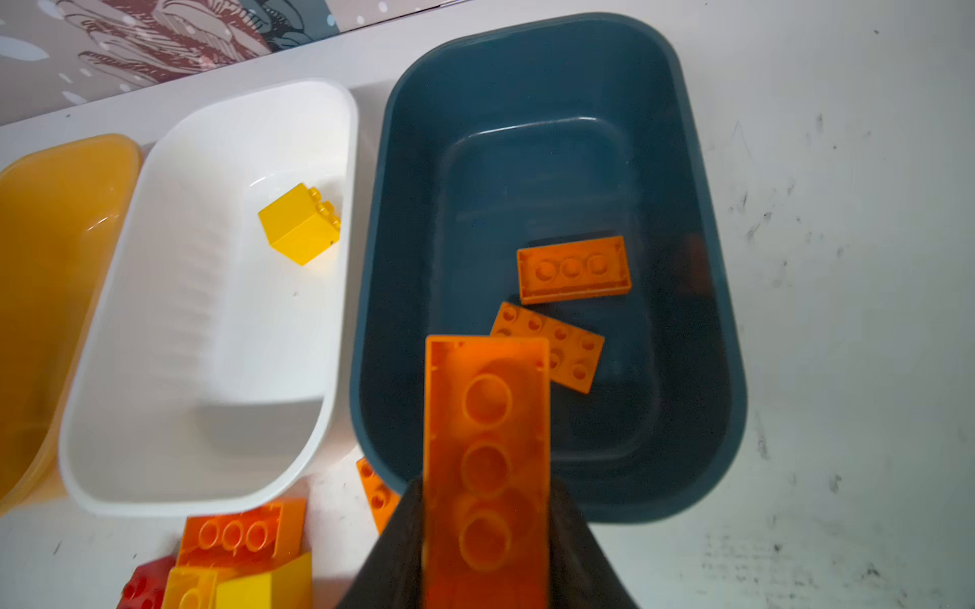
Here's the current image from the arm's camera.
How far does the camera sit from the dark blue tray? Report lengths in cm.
25.0 centimeters
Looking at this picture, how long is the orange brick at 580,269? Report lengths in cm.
6.4 centimeters
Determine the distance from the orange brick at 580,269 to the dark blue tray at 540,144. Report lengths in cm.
10.0 centimeters
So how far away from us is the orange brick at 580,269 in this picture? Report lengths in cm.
20.7 centimeters
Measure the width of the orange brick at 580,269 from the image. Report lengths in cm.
3.4 centimeters
